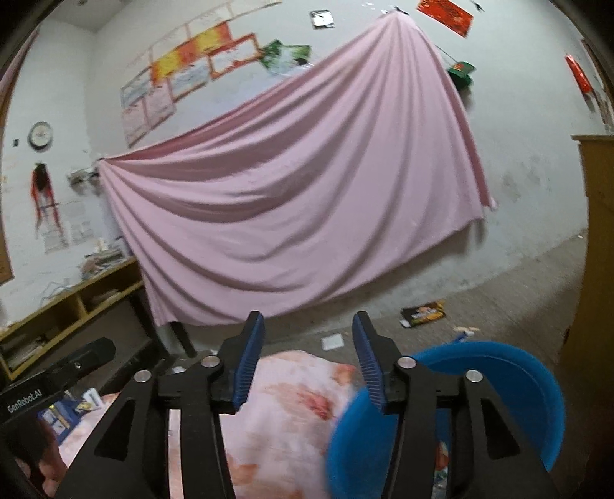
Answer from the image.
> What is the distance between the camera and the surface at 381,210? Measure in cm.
90.0 cm
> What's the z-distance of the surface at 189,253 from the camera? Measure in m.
1.012 m
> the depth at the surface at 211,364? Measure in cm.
7.3 cm
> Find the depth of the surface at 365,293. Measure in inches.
43.1 in
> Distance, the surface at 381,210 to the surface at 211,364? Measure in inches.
36.2 in
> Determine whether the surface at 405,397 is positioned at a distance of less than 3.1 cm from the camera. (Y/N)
N
